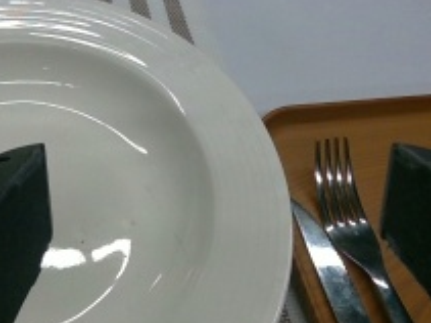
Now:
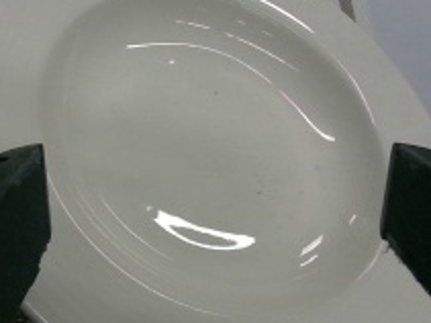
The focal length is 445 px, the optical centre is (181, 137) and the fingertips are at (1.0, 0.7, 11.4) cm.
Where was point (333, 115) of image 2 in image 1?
[147, 124]
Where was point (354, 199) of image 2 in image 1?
[188, 212]
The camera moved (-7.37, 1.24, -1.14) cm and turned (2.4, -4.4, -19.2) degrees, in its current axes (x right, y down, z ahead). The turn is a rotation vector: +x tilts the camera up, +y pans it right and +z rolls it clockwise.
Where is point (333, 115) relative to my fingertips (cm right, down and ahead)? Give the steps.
Same point in image 1: (147, 124)
Lens distortion: small
With the camera's turn undone = (147, 124) rotated by (-2.4, 4.4, 19.2) degrees = (184, 138)
Parallax in x = 184 − 333 = -149 px
Pixels from centre = 184 − 181 = 3 px
Depth = (focal length × move right − pixels from centre × move ahead) ÷ parallax = (445 × (-7.37) − 3 × (-1.14)) ÷ (-149) = (-3279.65 − (-3.42)) ÷ (-149) = -3276.23 ÷ (-149) = 22.0 cm
Right of the camera = (x − centre x) × depth ÷ focal length = (333 − 181) × 22.0 ÷ 445 = 7.5 cm
Down from the camera = (y − centre y) × depth ÷ focal length = (115 − 137) × 22.0 ÷ 445 = -1.1 cm
Offset = (right, down, depth) − fingertips = (7.5, -1.1, 22.0) − (1.0, 0.7, 11.4) = (6.5, -1.8, 10.6) cm
Between the fingers? no
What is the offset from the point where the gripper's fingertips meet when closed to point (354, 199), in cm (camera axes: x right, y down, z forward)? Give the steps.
Same point in image 1: (188, 212)
Lens distortion: small
With the camera's turn undone = (188, 212) rotated by (-2.4, 4.4, 19.2) degrees = (193, 235)
Parallax in x = 193 − 354 = -161 px
Pixels from centre = 193 − 181 = 12 px
Depth = (focal length × move right − pixels from centre × move ahead) ÷ parallax = (445 × (-7.37) − 12 × (-1.14)) ÷ (-161) = (-3279.65 − (-13.68)) ÷ (-161) = -3265.97 ÷ (-161) = 20.3 cm
Right of the camera = (x − centre x) × depth ÷ focal length = (354 − 181) × 20.3 ÷ 445 = 7.9 cm
Down from the camera = (y − centre y) × depth ÷ focal length = (199 − 137) × 20.3 ÷ 445 = 2.8 cm
Offset = (right, down, depth) − fingertips = (7.9, 2.8, 20.3) − (1.0, 0.7, 11.4) = (6.9, 2.1, 8.9) cm
Between the fingers? no
